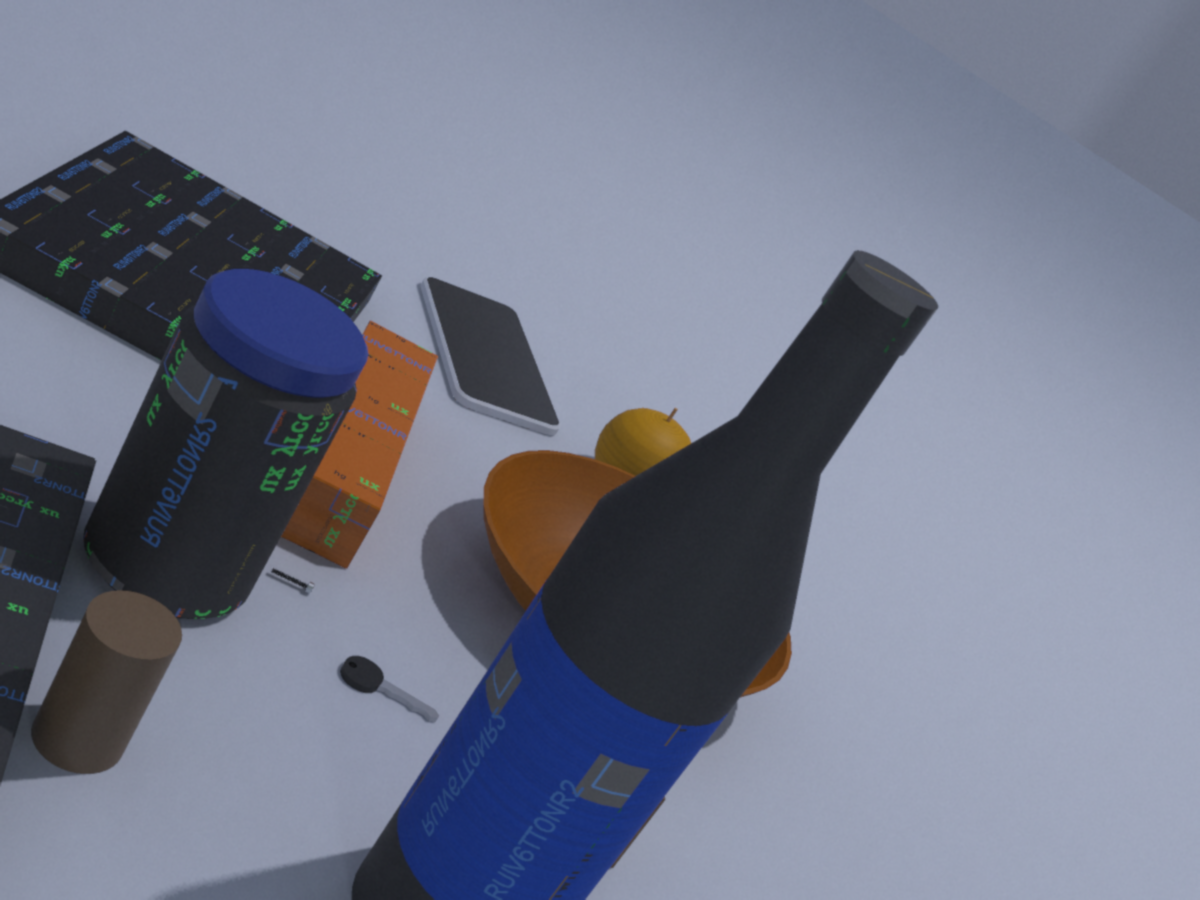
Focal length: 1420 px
Tell me the distance from the viewpoint to the jar seen at [225, 443]. (in centimetres) A rough figure will do. About 56 centimetres from the camera.
Quick one: depth of the bottle seen at [644, 630]? (in centimetres) A rough figure will do. Its depth is about 44 centimetres.
Tell me if the key seen at [374, 680] is nearer to the camera than 40 centimetres. No
Does the gap between the lens and the cylinder seen at [105, 682] exceed 80 centimetres? No
